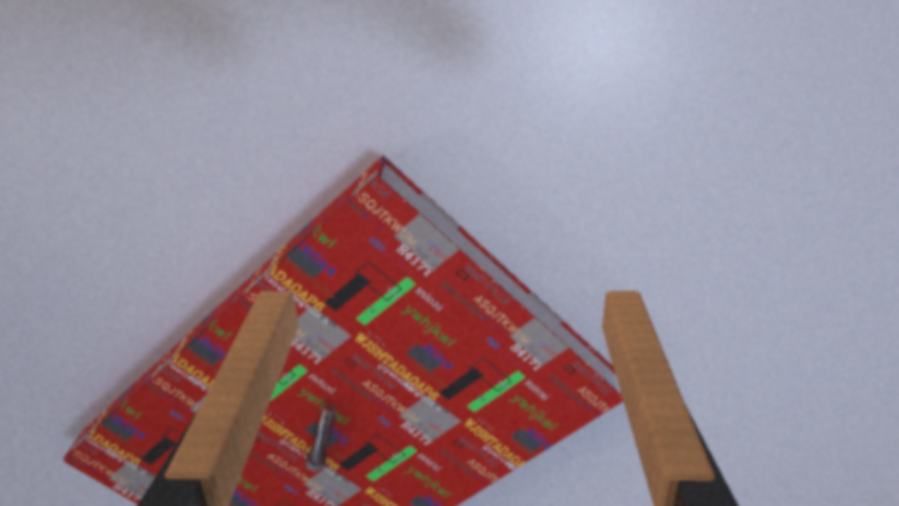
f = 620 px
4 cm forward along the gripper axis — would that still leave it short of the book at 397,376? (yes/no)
Yes.
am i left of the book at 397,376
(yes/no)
No.
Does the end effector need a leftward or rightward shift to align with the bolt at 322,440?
The bolt at 322,440 is positioned to the gripper's left.
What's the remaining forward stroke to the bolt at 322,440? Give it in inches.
The approach-axis offset between the TCP and the bolt at 322,440 is 3.7 in.
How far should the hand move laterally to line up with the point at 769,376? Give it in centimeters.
Relative to the jaws, the side-to-side position of the point at 769,376 is 14.2 cm right.
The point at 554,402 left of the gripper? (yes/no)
No.
